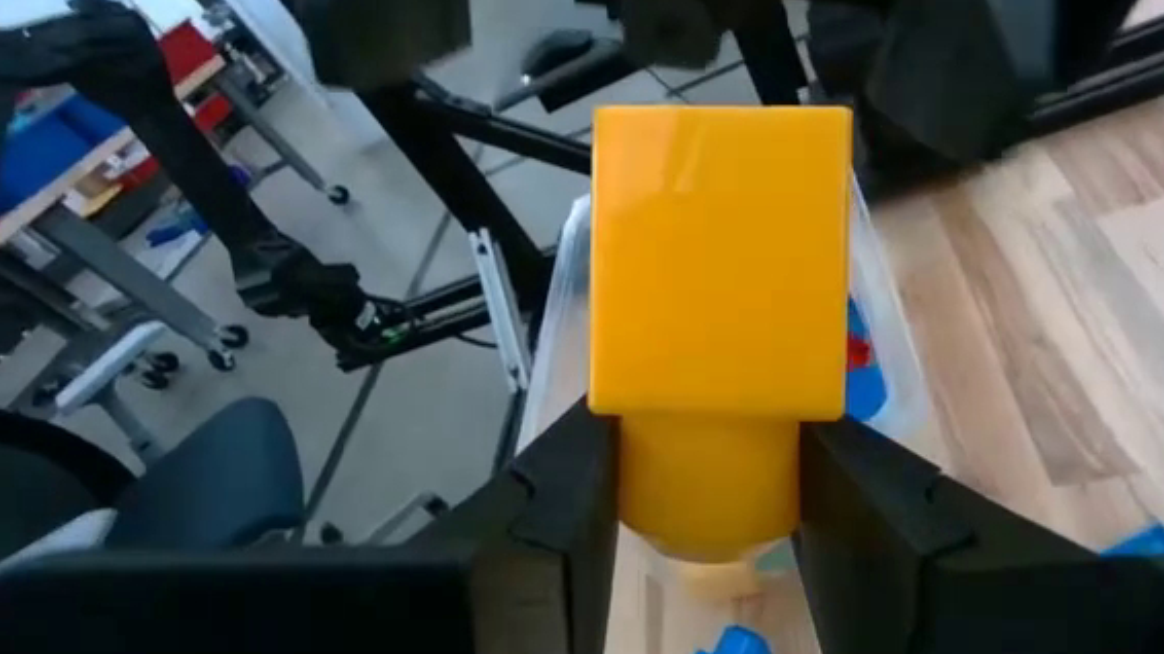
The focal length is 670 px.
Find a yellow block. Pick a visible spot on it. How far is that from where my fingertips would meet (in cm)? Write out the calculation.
Where the fingertips would meet: at (704, 415), depth ≈ 10.9 cm
Yellow block: at (718, 177), depth ≈ 8.1 cm
Forward = object depth - fingertip depth = 8.1 - 10.9 = -2.8 cm
Right of the fingertips ≈ -0.1 cm
Down from the fingertips ≈ -3.3 cm
Straight-line distance = sqrt(forward^2 + right^2 + down^2) = sqrt((-2.8)^2 + (-0.1)^2 + (-3.3)^2) = 4.3 cm
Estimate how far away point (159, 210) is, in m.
3.54
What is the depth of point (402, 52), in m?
0.10
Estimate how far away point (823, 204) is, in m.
0.08
